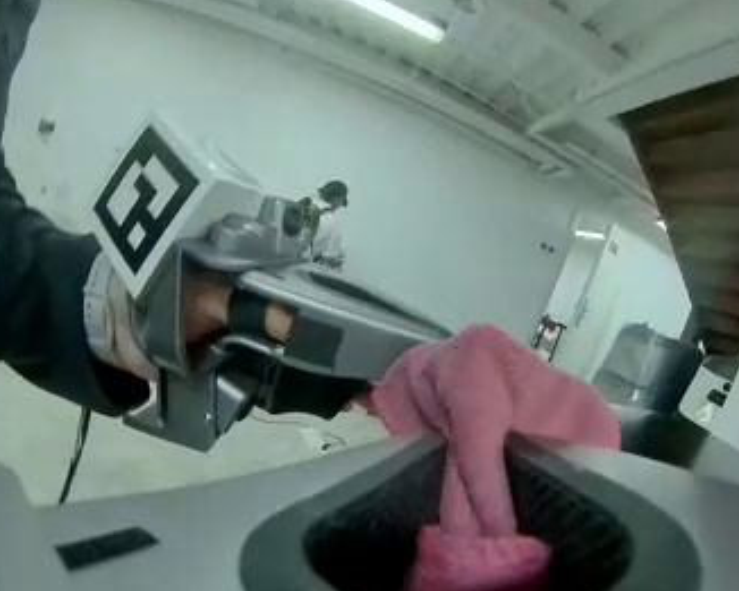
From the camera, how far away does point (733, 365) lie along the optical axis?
113.9 centimetres

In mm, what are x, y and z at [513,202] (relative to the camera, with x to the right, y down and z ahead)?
(1481, -986, 3278)

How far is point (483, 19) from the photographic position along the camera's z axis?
1.80 meters

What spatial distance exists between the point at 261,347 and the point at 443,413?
103 mm

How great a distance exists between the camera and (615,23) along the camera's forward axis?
1.24m

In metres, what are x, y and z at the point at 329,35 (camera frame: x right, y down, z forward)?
(-0.503, -2.394, 2.774)

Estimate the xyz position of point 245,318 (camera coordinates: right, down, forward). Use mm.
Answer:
(-62, 11, 175)

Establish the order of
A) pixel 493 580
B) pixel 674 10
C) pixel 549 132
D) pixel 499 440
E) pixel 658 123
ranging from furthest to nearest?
pixel 549 132, pixel 658 123, pixel 674 10, pixel 499 440, pixel 493 580

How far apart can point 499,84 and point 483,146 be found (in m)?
0.69

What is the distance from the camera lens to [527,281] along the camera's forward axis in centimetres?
350.9

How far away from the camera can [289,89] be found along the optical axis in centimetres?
290.2

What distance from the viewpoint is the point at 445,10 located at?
1878 mm

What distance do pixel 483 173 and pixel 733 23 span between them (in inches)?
101.31

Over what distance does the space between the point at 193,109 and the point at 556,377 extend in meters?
3.67

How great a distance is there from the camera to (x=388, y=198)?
3.19 m

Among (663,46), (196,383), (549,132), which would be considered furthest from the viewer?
(549,132)

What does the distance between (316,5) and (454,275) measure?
2.87 meters

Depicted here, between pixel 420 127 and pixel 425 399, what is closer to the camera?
pixel 425 399

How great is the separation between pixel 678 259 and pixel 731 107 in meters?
1.48

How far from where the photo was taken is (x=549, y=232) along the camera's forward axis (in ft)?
11.10

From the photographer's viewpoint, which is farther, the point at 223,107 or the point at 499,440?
the point at 223,107

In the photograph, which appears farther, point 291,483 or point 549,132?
point 549,132

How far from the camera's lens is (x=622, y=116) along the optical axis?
1780 mm
